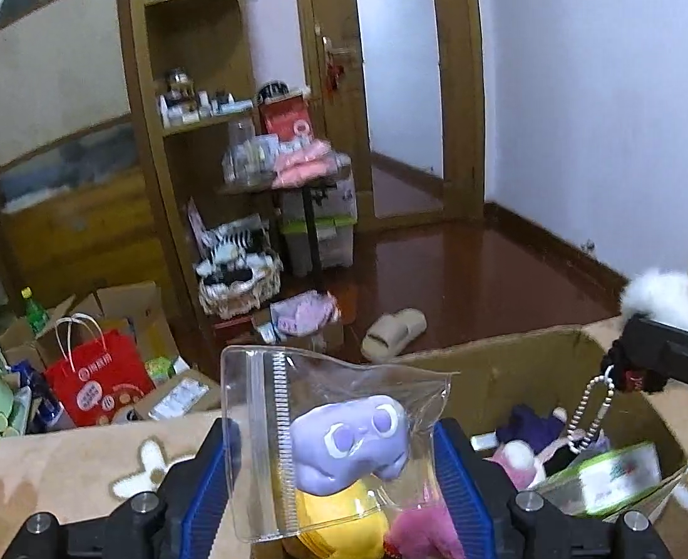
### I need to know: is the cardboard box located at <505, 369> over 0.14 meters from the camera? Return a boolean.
True

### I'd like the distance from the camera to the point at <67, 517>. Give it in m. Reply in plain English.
The range from the camera to the point at <67, 517> is 0.237 meters.

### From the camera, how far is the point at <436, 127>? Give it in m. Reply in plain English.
The photo places the point at <436, 127> at a depth of 1.787 meters.

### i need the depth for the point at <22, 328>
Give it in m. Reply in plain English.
The camera is separated from the point at <22, 328> by 0.804 meters.

